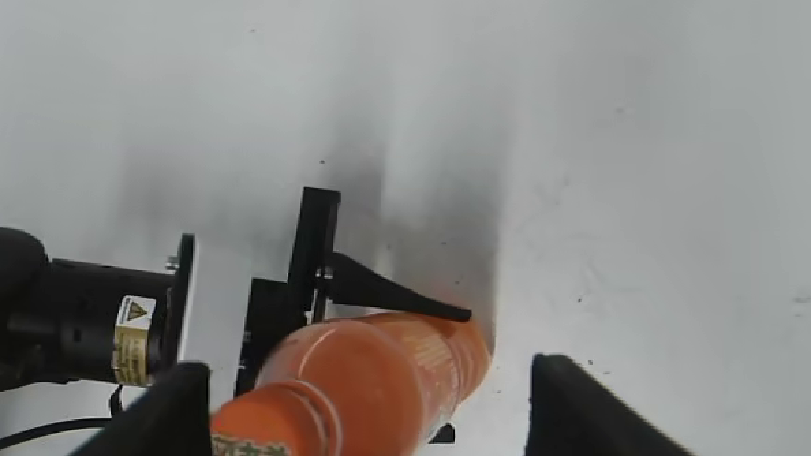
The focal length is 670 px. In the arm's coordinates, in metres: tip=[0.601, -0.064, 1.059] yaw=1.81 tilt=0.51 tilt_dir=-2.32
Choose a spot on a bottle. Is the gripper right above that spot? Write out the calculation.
Bottle: at (388, 378)
Going straight down, the gripper lands at: (504, 311)
Gap right in the image ~ -0.020 m
Gap up in the image ~ -0.009 m
Image right, in the arm's axes = (cos(yaw), sin(yaw)) = (cos(1.81), sin(1.81)) = (-0.237, 0.972)
Image up, in the arm's axes = (-sin(yaw), cos(yaw)) = (-0.972, -0.237)
Move = gap right * image right + gap up * image up = -0.020 * (-0.237, 0.972) + (-0.009) * (-0.972, -0.237) = (0.013, -0.017) m
New position = tip + move = (0.601, -0.064) + (0.013, -0.017) = (0.614, -0.081) m
Length of the move = sqrt(0.013**2 + (-0.017)**2) = 0.021 m
Lined up (within 0.02 m)? 0.021 >= 0.02, so no
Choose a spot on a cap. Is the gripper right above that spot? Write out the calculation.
Cap: at (262, 451)
Going straight down, the gripper lands at: (504, 311)
Gap right in the image ~ -0.039 m
Gap up in the image ~ -0.019 m
Image right, in the arm's axes = (cos(yaw), sin(yaw)) = (cos(1.81), sin(1.81)) = (-0.237, 0.972)
Image up, in the arm's axes = (-sin(yaw), cos(yaw)) = (-0.972, -0.237)
Move = gap right * image right + gap up * image up = -0.039 * (-0.237, 0.972) + (-0.019) * (-0.972, -0.237) = (0.028, -0.033) m
New position = tip + move = (0.601, -0.064) + (0.028, -0.033) = (0.629, -0.097) m
Length of the move = sqrt(0.028**2 + (-0.033)**2) = 0.043 m
Lined up (within 0.02 m)? 0.043 >= 0.02, so no
